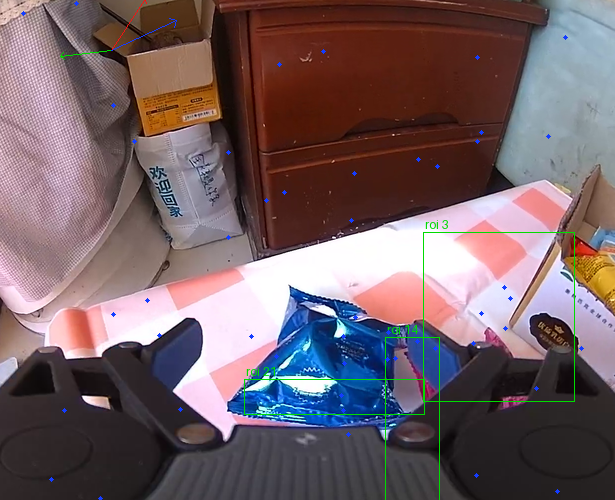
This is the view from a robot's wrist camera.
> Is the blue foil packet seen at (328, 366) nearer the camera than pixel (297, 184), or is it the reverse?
Should be the blue foil packet seen at (328, 366).
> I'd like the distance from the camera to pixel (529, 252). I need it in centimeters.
Somewhere near 29.6 cm.
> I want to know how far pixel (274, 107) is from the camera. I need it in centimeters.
Around 43.0 cm.
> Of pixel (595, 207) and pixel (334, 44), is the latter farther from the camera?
yes
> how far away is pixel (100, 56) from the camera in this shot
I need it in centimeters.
Its depth is about 38.5 cm.
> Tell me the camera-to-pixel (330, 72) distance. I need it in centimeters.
Around 41.5 cm.
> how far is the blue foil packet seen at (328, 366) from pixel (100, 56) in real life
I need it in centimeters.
Just about 47.0 cm.
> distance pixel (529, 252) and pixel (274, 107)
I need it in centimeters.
They're about 32.9 cm apart.
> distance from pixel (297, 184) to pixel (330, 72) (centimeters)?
~16.9 cm
